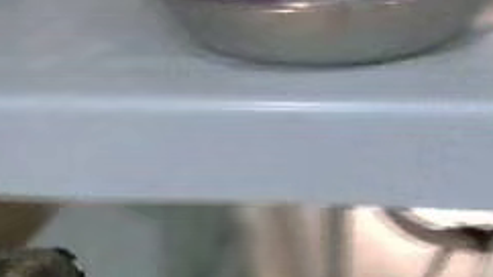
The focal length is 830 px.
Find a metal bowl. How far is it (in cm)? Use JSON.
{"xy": [375, 27], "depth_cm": 29.0}
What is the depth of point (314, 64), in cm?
30.1
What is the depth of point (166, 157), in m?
0.29
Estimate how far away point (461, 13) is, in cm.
30.3
